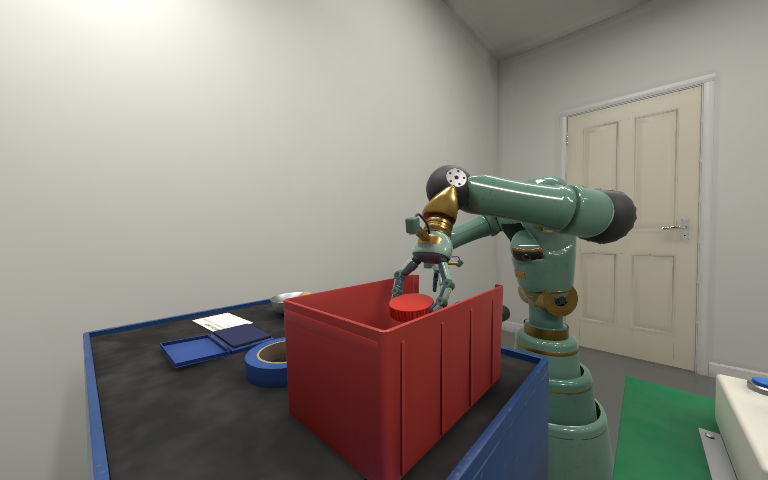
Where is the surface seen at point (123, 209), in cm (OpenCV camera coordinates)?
(-76.0, -8.9, 82.8)

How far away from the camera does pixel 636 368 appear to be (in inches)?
81.20

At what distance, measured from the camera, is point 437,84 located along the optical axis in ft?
6.735

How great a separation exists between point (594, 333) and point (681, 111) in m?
1.767

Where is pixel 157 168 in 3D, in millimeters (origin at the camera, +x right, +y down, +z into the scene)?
(-705, -223, 884)

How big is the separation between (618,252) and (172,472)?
288.1 cm

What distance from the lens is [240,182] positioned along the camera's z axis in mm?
1065

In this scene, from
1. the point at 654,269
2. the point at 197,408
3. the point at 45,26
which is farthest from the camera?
the point at 654,269

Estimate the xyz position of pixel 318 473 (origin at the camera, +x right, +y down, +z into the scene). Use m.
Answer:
(-0.053, 0.190, 0.231)

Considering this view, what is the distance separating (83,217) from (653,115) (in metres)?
3.243

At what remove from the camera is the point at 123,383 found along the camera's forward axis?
1.221ft

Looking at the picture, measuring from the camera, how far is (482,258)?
266.5cm

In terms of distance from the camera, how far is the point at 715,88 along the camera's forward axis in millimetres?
1899

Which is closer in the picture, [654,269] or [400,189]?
[400,189]

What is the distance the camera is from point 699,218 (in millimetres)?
1963

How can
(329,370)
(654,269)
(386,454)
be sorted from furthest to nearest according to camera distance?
(654,269) → (329,370) → (386,454)

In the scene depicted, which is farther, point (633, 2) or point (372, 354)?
point (633, 2)

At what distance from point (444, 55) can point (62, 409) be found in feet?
8.607

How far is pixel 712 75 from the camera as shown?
6.224ft

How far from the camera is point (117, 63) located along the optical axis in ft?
2.670

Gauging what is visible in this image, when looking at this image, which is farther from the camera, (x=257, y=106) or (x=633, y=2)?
(x=633, y=2)

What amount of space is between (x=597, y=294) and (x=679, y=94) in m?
1.560

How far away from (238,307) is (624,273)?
2.731 m
